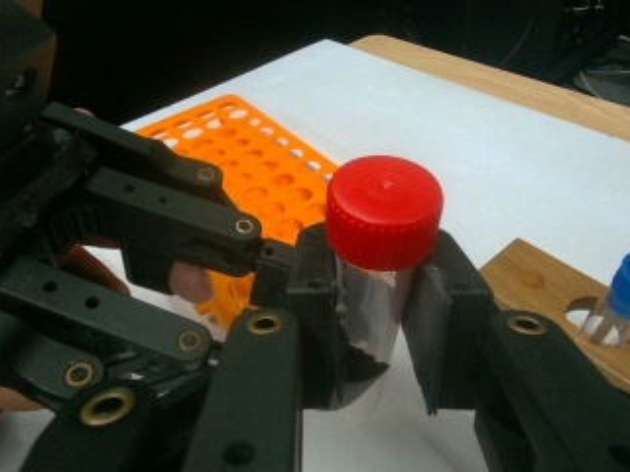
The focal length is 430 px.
What's the straight distance from the spot at pixel column 504, row 93 over to the tube at column 384, row 211 (m)?
0.486

What's the straight distance from the spot at pixel column 479, row 278 over to the spot at pixel column 306, row 203 (m)?
0.212

What's the straight distance from the spot at pixel column 130, row 374 over to the spot at pixel column 184, row 321 (m)?
0.016

What's the straight distance from the spot at pixel column 380, row 299 over to the spot at pixel column 396, row 93 (m)?
0.434

Compute the depth of the tube at column 384, row 211 in camera coordinates. Answer in m.
0.072

